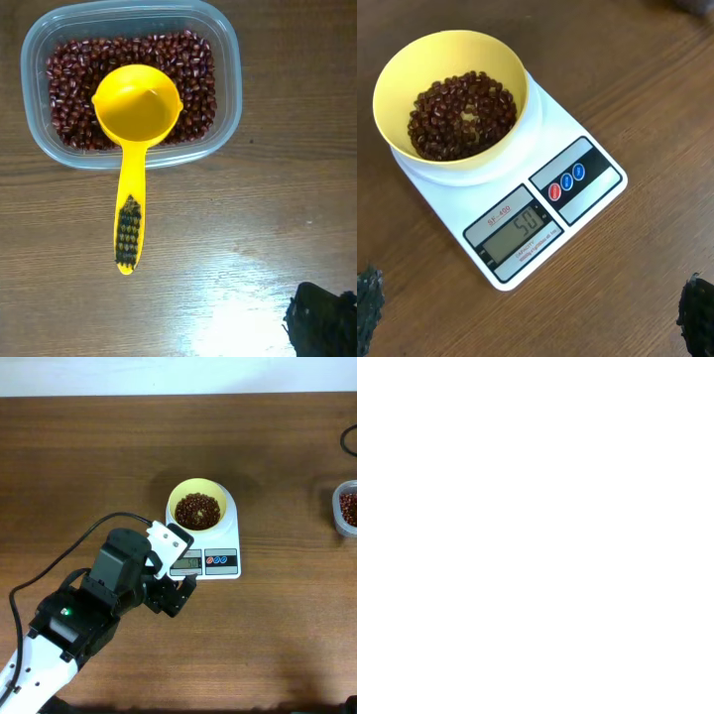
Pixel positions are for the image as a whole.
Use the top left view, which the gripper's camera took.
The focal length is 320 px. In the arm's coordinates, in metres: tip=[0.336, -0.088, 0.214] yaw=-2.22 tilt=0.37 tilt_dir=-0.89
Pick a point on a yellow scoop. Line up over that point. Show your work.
Yellow scoop: pixel (136, 103)
Where the gripper would land: (125, 221)
Error right in the picture ≈ 0.010 m
Error up in the picture ≈ 0.081 m
Picture right, in the arm's axes = (cos(yaw), sin(yaw)) = (cos(-2.22), sin(-2.22)) = (-0.605, -0.797)
Picture up, in the arm's axes = (-sin(yaw), cos(yaw)) = (0.797, -0.605)
Move = error right * picture right + error up * picture up = 0.010 * (-0.605, -0.797) + 0.081 * (0.797, -0.605) = (0.059, -0.057) m
New position = tip + move = (0.336, -0.088) + (0.059, -0.057) = (0.395, -0.145) m
Distance to move = sqrt(0.059^2 + (-0.057)^2) = 0.082 m
Lined up to begin with (within 0.02 m)? 0.082 >= 0.02, so no
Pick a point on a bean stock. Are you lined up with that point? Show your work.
Bean stock: pixel (75, 90)
Where the gripper would land: (125, 221)
Error right in the picture ≈ -0.039 m
Error up in the picture ≈ 0.094 m
Picture right, in the arm's axes = (cos(yaw), sin(yaw)) = (cos(-2.22), sin(-2.22)) = (-0.605, -0.797)
Picture up, in the arm's axes = (-sin(yaw), cos(yaw)) = (0.797, -0.605)
Move = error right * picture right + error up * picture up = -0.039 * (-0.605, -0.797) + 0.094 * (0.797, -0.605) = (0.099, -0.026) m
New position = tip + move = (0.336, -0.088) + (0.099, -0.026) = (0.435, -0.114) m
Distance to move = sqrt(0.099^2 + (-0.026)^2) = 0.102 m
Lined up (within 0.02 m)? 0.102 >= 0.02, so no
